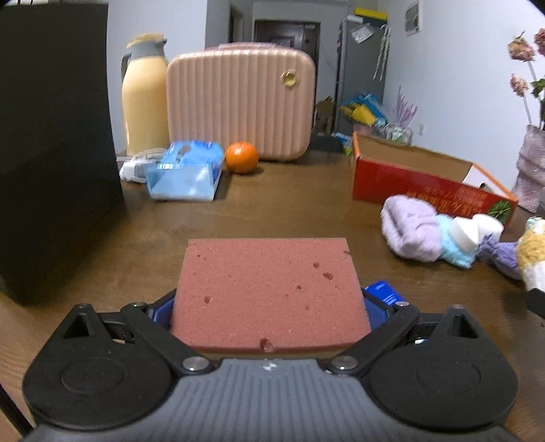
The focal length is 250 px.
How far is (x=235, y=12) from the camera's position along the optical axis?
2.73m

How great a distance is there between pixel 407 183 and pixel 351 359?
359mm

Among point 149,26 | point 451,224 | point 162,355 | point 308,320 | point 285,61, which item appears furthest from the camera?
point 149,26

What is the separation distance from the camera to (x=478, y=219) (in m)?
0.30

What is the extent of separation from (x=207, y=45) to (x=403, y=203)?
108.68 inches

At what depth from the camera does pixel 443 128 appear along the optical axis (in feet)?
4.21

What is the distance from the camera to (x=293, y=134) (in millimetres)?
477

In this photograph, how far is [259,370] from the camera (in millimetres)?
57

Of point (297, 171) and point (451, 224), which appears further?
point (297, 171)

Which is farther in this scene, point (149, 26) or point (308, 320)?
point (149, 26)

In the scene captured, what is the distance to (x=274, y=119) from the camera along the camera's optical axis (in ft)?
1.52

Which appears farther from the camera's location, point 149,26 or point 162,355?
point 149,26

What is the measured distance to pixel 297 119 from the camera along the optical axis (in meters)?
0.46

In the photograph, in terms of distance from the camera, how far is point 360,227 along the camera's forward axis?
32.3 cm

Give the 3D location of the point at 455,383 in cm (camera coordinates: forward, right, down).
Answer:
(4.1, 4.5, 3.8)

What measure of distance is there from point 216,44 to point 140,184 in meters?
2.83

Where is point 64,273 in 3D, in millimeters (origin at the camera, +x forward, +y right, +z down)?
(218, -237, 53)

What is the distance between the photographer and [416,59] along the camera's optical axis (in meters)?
1.54

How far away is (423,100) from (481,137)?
841 millimetres

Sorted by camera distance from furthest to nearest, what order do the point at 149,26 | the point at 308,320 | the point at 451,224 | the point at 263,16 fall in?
the point at 263,16, the point at 149,26, the point at 451,224, the point at 308,320

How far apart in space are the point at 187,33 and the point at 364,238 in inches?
110.83

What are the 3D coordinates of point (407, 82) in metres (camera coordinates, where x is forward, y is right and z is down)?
(1.778, 1.227, -1.304)

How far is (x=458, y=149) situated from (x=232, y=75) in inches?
53.47
